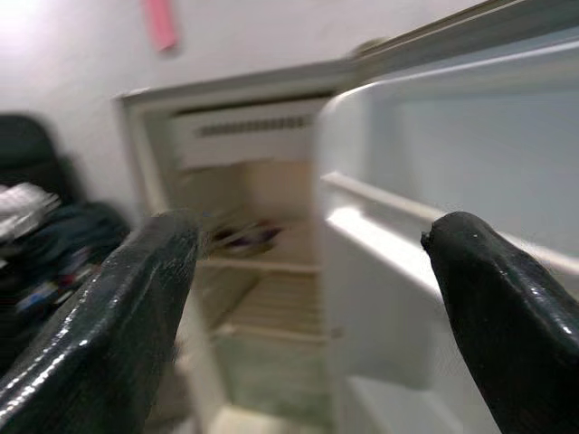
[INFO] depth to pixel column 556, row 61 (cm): 19.7
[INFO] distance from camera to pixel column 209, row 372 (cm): 85.1
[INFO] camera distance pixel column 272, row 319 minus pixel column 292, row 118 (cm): 20.8
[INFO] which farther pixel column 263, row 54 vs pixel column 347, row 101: pixel column 263, row 54
